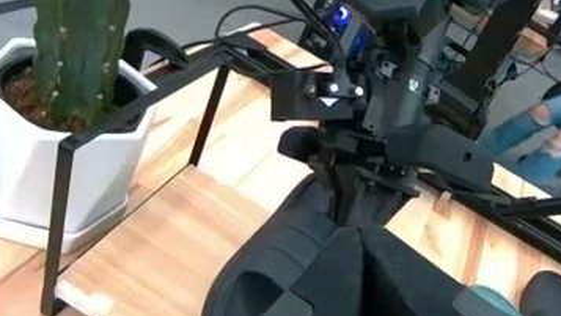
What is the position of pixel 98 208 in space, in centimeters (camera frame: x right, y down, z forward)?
(-15.9, 4.4, 45.8)

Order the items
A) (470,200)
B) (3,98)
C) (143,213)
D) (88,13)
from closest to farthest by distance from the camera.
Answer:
(88,13), (3,98), (143,213), (470,200)

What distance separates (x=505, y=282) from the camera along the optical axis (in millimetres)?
677

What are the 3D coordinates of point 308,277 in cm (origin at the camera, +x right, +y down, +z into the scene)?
(0.4, 1.8, 7.8)

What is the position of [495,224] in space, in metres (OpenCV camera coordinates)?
(0.338, 0.104, 0.774)

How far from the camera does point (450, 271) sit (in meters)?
0.652

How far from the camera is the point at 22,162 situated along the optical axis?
40.6 centimetres

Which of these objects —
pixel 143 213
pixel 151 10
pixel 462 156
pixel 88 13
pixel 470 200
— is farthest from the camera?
pixel 151 10

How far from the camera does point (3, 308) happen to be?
1.377 feet

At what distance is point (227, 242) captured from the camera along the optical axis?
49.1 centimetres

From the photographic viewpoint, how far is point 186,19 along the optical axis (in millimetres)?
3006

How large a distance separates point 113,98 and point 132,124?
2.29 inches

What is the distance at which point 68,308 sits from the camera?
43.7 centimetres

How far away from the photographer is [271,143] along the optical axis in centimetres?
73.0

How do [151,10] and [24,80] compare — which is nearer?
[24,80]

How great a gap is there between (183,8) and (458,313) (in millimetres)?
3227

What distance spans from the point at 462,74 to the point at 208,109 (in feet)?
1.222

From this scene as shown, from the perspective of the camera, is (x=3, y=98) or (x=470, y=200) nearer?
(x=3, y=98)

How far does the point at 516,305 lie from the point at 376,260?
0.659 m

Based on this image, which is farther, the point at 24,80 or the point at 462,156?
the point at 24,80

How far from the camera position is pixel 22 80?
449 mm

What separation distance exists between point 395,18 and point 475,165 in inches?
4.06

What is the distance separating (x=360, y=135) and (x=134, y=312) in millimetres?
224
